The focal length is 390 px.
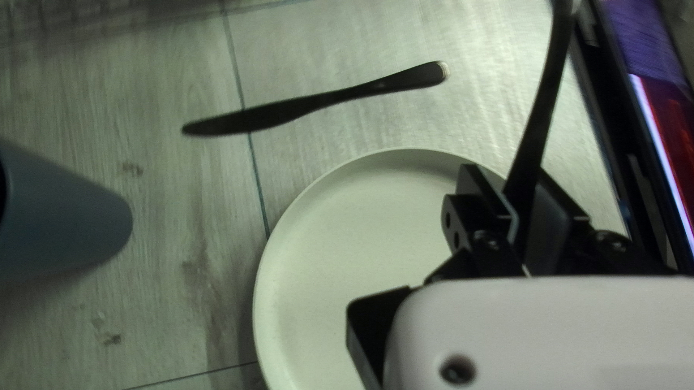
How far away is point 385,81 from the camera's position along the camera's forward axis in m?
0.35

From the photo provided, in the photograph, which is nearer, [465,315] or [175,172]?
[465,315]

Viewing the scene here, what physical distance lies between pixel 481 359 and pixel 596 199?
348 mm

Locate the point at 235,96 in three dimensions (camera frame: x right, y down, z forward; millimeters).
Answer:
(-96, -87, 345)

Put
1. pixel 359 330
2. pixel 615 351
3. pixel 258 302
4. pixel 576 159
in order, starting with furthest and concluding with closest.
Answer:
pixel 576 159 > pixel 258 302 > pixel 359 330 > pixel 615 351

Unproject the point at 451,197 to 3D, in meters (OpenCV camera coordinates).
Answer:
(0.039, 0.001, 0.143)

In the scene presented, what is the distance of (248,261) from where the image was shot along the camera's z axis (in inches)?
12.68

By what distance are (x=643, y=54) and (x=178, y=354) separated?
520mm

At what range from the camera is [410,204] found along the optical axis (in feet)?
1.10

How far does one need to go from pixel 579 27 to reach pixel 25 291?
1.768 feet

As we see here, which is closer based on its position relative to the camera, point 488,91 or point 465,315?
point 465,315

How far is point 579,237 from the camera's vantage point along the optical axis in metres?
0.12

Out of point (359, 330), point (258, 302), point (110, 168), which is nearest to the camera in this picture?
point (359, 330)

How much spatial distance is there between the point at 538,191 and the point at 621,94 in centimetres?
29.9

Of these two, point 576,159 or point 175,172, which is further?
point 576,159

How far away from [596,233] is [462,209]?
0.04 metres

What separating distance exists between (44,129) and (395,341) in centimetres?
37.8

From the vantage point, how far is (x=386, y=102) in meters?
0.35

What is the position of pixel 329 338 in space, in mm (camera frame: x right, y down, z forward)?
(-12, 115, 312)

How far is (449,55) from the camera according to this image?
364mm

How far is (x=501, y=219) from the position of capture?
119mm

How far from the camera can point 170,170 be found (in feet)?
1.08

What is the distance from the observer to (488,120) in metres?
0.35
